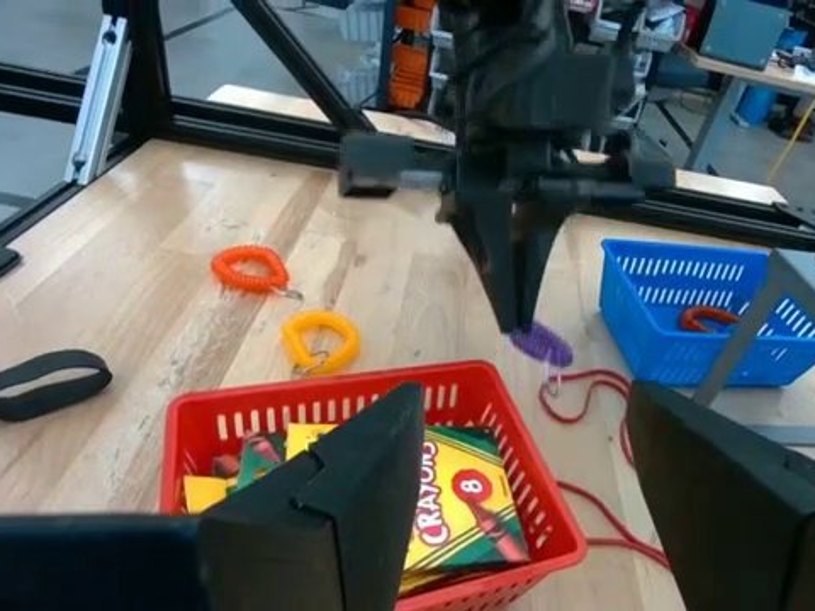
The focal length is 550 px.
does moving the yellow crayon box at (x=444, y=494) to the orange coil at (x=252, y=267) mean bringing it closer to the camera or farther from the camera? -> Farther
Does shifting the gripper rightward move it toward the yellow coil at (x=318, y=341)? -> No
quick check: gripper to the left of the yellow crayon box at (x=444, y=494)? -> No
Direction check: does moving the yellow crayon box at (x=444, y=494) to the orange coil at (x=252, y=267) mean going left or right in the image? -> Left
